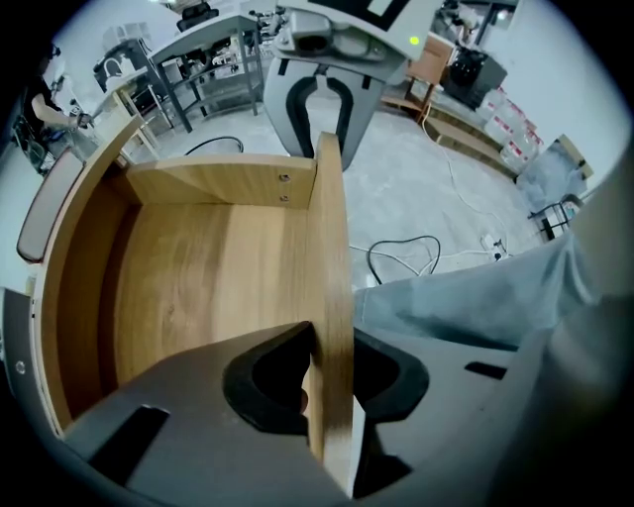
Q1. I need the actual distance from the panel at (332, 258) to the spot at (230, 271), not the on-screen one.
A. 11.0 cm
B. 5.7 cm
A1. A. 11.0 cm

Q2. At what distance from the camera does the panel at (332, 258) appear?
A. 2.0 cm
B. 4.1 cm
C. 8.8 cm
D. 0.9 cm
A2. C. 8.8 cm

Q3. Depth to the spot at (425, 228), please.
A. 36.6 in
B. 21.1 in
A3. B. 21.1 in

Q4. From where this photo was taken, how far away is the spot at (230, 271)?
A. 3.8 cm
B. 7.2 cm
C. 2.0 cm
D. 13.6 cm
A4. D. 13.6 cm

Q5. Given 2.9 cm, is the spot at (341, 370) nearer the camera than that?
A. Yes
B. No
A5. B. No

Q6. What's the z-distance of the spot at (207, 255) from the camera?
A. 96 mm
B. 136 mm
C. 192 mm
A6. B. 136 mm

